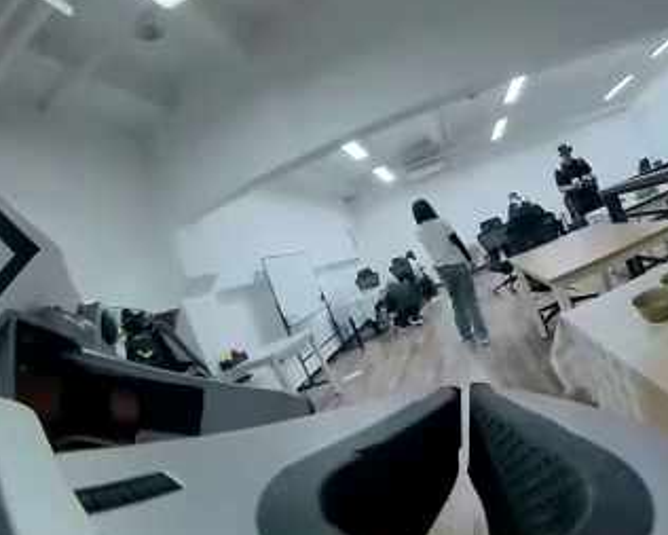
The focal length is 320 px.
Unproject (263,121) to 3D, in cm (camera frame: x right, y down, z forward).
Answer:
(-64.7, -118.0, 263.7)

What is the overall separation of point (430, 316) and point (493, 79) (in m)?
3.840

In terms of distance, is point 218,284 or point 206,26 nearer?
point 206,26

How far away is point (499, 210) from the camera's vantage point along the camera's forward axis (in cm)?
451.9

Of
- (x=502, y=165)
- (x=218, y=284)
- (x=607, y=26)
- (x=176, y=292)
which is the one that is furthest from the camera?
(x=502, y=165)

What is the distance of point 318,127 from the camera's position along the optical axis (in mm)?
2470

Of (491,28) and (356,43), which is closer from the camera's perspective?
(491,28)

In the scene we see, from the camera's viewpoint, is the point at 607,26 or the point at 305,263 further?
the point at 305,263

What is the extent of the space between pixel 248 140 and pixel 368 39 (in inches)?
50.98

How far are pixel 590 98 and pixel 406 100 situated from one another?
3928mm

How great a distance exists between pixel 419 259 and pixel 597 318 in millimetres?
4650

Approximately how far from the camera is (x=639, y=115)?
3.124 meters

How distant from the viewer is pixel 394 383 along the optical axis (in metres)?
3.033

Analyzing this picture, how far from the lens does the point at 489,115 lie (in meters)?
4.227

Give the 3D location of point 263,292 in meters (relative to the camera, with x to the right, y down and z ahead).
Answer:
(-0.845, 0.302, 4.045)

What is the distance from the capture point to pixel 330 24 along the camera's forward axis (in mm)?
2283

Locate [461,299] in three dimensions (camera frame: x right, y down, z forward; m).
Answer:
(1.218, 0.336, 2.954)

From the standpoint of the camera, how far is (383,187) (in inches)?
204.94

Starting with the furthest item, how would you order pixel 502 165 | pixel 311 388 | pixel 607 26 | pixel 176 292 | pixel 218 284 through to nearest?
1. pixel 502 165
2. pixel 311 388
3. pixel 218 284
4. pixel 176 292
5. pixel 607 26

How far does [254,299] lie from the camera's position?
3884 mm

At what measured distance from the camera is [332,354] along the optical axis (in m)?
4.954

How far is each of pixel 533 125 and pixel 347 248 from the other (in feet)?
12.872

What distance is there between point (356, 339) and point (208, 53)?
444.4 centimetres
